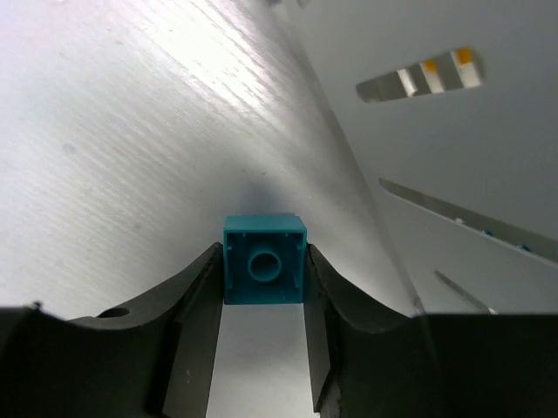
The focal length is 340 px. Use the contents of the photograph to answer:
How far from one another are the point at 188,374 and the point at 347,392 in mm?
41

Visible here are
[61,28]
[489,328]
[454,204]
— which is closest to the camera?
[489,328]

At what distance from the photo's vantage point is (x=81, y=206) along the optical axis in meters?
0.14

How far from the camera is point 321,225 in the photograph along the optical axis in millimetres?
155

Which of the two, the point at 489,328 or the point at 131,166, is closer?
the point at 489,328

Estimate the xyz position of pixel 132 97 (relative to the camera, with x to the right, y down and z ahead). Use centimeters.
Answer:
(-5.7, -4.5, 13.2)

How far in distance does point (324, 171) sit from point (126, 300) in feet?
0.35

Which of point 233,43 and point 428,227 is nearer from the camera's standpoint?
point 428,227

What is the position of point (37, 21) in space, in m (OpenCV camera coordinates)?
(-0.087, -0.070, 0.123)

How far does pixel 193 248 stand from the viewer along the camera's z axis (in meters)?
0.15

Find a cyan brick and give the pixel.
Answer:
(263, 262)

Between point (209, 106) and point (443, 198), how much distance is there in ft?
0.32

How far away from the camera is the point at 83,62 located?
12.7cm

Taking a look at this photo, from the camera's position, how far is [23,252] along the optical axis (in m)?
0.14

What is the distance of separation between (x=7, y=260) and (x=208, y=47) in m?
0.12

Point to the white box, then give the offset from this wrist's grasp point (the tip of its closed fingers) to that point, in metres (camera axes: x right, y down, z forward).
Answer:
(418, 157), offset (0.039, -0.030, -0.069)

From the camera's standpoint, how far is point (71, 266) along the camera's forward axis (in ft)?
0.48

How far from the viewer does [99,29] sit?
0.12m

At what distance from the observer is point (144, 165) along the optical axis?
5.48 inches
